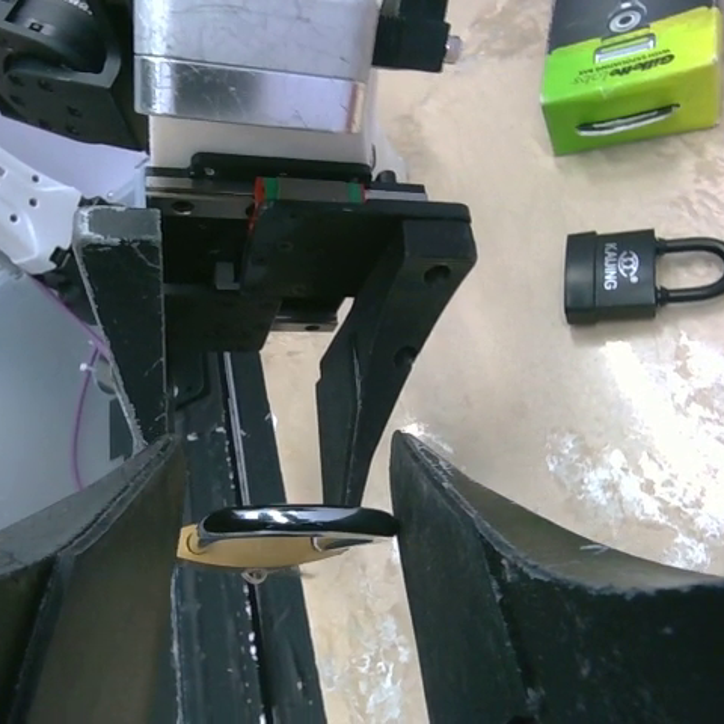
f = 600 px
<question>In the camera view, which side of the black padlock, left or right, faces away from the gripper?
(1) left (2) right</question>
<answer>2</answer>
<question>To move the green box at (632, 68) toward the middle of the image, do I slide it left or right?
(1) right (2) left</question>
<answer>2</answer>
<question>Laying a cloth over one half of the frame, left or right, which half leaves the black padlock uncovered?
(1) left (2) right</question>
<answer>1</answer>
